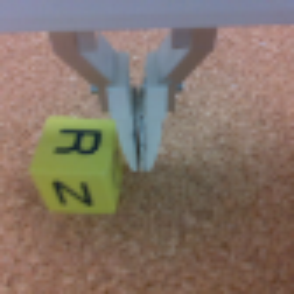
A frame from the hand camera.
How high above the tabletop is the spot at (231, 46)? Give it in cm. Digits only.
0.0
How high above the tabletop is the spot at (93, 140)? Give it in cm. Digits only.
3.6
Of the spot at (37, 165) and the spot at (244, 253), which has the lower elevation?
spot at (244, 253)
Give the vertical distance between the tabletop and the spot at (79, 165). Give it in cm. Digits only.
3.6
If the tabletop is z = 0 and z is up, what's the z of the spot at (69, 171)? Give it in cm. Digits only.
3.5
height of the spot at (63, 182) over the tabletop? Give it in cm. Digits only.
2.8
